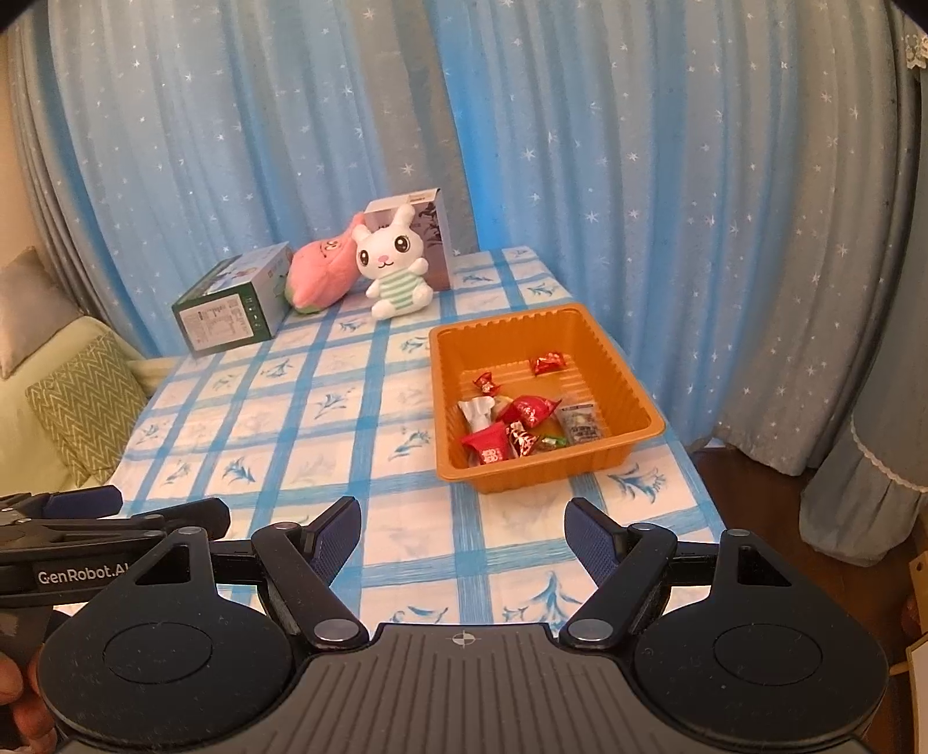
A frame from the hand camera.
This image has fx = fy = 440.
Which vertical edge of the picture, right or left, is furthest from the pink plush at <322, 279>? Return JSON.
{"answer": "right"}
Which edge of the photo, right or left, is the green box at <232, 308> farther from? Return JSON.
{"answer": "right"}
